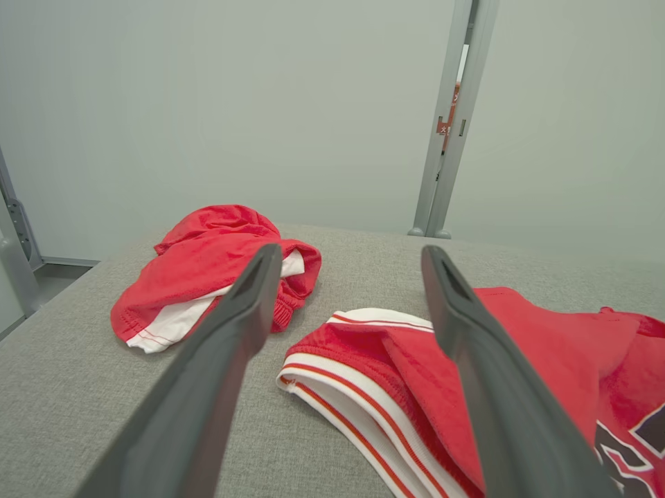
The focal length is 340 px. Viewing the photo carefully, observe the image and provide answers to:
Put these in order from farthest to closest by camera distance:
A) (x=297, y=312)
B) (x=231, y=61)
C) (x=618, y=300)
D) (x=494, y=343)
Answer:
1. (x=231, y=61)
2. (x=618, y=300)
3. (x=297, y=312)
4. (x=494, y=343)

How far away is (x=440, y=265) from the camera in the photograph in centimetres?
9.5

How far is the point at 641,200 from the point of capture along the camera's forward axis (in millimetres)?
746

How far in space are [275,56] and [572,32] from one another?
570 mm

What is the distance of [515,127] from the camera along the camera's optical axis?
0.689m

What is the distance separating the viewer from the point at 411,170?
74.8 cm

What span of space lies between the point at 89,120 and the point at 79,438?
2.438ft

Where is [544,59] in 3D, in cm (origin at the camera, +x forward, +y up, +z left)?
(62.6, 36.9, -41.3)

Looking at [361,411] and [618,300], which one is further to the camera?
[618,300]

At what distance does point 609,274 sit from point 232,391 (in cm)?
51.9

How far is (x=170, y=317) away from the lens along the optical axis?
27.8cm

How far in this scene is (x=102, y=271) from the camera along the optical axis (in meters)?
0.382

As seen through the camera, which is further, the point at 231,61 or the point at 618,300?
the point at 231,61

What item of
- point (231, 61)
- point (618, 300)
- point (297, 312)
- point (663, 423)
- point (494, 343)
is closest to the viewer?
point (494, 343)

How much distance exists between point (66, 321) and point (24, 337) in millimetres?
33

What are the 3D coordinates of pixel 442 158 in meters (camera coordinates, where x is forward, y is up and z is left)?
(0.736, 0.200, -0.242)

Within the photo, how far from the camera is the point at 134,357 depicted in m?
0.266

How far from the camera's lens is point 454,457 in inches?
6.80

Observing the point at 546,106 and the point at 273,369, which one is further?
the point at 546,106

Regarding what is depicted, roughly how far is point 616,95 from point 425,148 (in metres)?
0.393

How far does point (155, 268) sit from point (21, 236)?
2.613ft

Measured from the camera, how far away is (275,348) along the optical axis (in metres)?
0.277

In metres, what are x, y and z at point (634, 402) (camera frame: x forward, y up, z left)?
(0.210, -0.100, -0.195)
